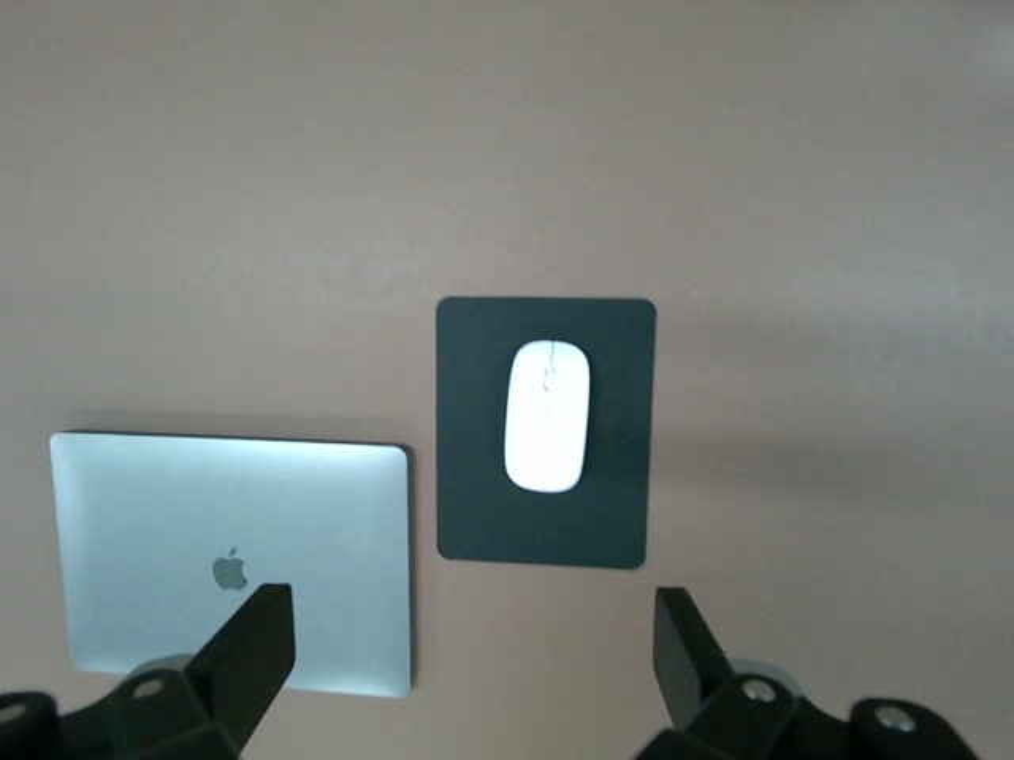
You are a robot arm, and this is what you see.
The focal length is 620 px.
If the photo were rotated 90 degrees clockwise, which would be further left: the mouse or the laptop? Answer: The laptop
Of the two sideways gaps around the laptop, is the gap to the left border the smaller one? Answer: Yes
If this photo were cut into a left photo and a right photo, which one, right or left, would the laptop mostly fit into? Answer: Left
